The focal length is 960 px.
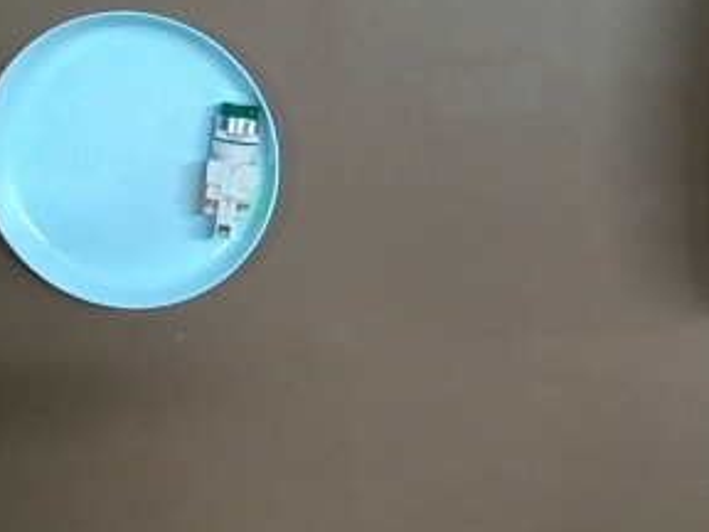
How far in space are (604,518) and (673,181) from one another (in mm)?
245

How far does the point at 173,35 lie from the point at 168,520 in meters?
0.332

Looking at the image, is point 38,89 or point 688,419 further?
point 688,419

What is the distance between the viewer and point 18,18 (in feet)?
1.871

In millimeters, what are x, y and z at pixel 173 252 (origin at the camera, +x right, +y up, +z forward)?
(-117, 9, 612)

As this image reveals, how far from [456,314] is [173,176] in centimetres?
20.7

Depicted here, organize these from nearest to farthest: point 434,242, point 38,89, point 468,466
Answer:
point 38,89
point 434,242
point 468,466

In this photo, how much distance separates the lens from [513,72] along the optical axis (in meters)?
0.603

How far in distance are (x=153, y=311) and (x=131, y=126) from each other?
0.122 metres

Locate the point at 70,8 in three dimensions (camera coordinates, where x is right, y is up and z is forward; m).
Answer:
(-0.173, 0.156, 0.572)

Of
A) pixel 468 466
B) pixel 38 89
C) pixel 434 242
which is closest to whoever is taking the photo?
pixel 38 89

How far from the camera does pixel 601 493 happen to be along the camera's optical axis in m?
0.685

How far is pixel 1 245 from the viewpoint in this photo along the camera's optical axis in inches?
23.82

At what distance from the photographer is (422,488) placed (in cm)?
67.3

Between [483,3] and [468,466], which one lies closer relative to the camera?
[483,3]

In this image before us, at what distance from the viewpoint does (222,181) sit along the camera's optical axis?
1.874 ft

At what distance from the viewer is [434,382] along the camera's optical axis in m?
0.653

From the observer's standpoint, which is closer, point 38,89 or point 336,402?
point 38,89

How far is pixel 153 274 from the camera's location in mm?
613

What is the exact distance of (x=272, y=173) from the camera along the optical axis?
1.940ft

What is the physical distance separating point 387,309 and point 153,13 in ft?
0.787

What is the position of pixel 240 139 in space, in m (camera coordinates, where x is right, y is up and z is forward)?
(-0.069, 0.076, 0.572)

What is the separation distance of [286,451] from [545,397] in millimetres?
182
